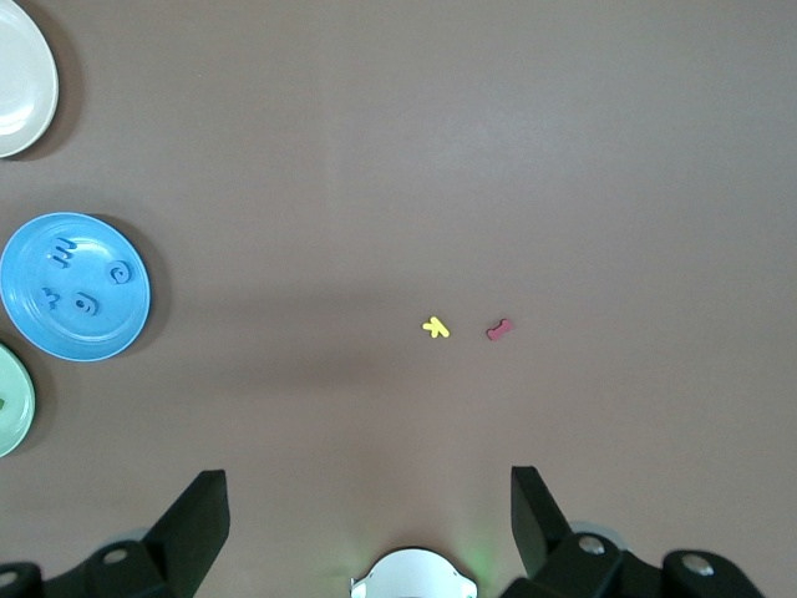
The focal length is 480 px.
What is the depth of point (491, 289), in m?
0.641
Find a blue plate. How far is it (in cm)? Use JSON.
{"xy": [72, 277], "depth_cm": 64.1}
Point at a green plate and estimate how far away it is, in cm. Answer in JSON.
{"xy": [18, 404], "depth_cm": 66.9}
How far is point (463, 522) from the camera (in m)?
0.711
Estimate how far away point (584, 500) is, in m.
0.700
